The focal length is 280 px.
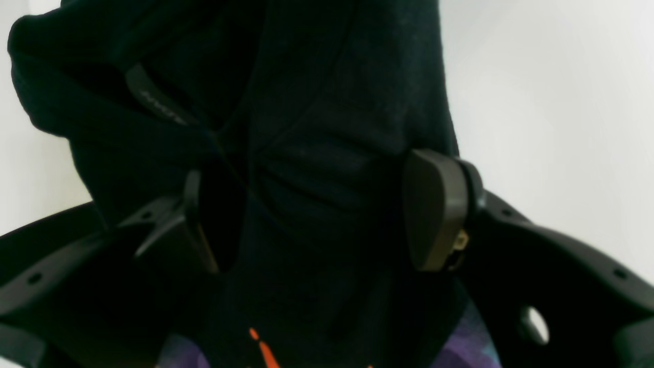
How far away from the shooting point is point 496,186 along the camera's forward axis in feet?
0.401

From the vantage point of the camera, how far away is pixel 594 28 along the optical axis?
3.76 inches

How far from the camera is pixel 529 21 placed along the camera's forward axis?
9.9 cm

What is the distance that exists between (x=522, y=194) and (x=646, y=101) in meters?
0.051

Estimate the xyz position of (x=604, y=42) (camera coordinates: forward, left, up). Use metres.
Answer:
(0.096, -0.096, 0.051)

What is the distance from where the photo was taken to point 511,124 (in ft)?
0.368

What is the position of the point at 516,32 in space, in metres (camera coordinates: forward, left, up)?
(0.101, -0.068, 0.057)

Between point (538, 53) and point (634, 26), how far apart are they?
0.029 metres

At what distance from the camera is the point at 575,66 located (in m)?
0.100

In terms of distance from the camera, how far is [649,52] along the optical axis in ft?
0.304

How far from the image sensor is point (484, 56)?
0.351 ft

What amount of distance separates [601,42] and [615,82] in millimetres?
15

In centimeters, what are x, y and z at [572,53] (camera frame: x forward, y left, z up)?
(9.9, -8.7, 4.8)

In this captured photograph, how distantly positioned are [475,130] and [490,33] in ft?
0.119

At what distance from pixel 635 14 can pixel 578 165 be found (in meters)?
0.054

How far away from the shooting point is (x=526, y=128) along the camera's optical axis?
0.111 m

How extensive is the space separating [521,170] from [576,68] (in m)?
0.041

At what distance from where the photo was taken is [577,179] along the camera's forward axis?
0.111m
